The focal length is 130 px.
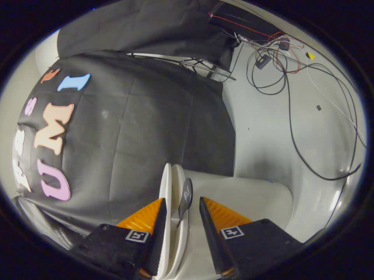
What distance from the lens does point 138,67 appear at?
2.065ft

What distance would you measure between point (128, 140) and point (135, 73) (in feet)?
1.575

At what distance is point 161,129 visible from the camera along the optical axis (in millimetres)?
571

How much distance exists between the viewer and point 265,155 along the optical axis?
38.4 cm

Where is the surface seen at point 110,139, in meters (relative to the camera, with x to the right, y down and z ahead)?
(-0.375, -0.005, 0.532)

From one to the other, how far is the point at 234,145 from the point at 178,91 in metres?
0.435

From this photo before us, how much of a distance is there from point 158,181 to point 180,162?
14.3 centimetres

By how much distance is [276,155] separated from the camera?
0.332 m

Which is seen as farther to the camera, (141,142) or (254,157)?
(141,142)

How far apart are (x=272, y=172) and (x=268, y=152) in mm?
82

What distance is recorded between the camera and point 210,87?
2.369 ft

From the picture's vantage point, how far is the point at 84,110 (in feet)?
1.741

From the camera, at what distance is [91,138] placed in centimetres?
52.0

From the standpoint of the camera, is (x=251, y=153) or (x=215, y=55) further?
(x=215, y=55)

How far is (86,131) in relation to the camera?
0.520 metres

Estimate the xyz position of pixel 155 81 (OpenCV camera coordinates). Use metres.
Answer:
(-0.176, -0.379, 0.618)

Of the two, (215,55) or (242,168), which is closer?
(242,168)

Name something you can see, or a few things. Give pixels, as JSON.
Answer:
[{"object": "toilet lid", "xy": [166, 186]}]
